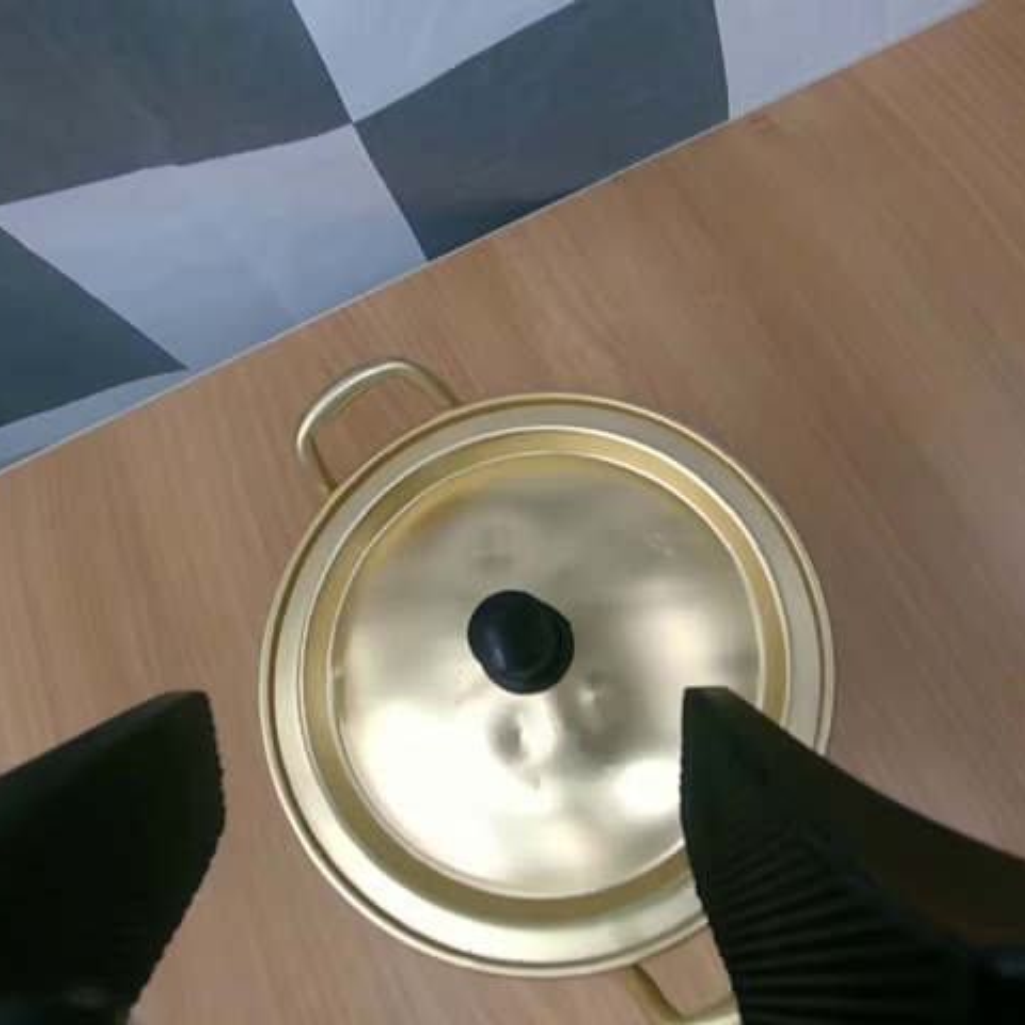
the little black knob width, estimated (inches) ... 1.2
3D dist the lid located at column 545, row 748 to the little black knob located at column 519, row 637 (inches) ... 1.4
